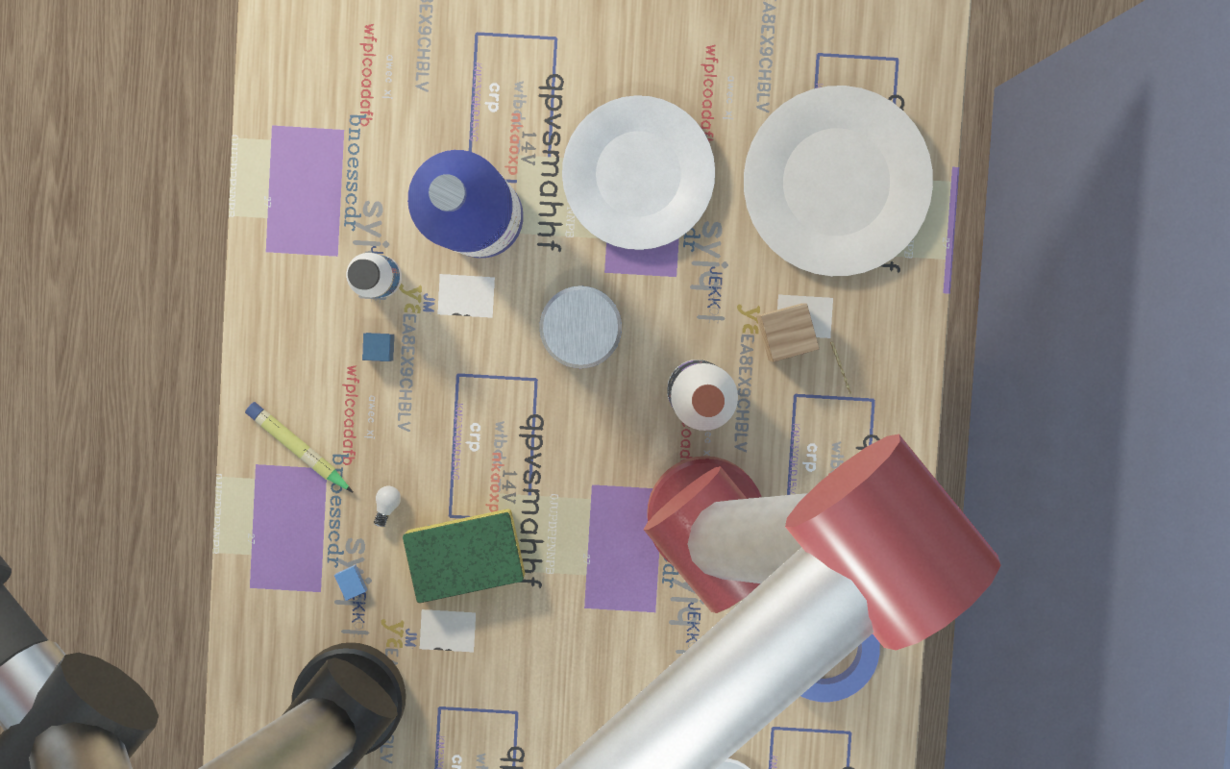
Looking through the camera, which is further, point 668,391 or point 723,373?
point 668,391

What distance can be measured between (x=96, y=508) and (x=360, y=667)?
3.744 feet

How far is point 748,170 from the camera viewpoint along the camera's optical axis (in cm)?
150.4

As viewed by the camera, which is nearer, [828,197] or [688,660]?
[688,660]

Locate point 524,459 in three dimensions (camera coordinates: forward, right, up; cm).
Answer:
(153.5, -9.6, -8.0)

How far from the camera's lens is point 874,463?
900 mm

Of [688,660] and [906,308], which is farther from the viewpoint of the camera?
[906,308]

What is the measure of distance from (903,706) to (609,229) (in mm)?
595

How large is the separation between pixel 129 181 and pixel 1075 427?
5.152ft

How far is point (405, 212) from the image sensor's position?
1.522m

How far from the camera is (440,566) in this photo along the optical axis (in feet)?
4.949

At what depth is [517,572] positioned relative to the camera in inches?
59.40

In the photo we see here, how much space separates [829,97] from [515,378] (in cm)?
43.8

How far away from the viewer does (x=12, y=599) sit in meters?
1.152

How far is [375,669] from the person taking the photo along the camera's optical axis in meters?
1.512

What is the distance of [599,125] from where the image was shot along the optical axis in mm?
1504

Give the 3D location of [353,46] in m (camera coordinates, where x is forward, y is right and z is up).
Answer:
(1.513, -0.273, 0.352)
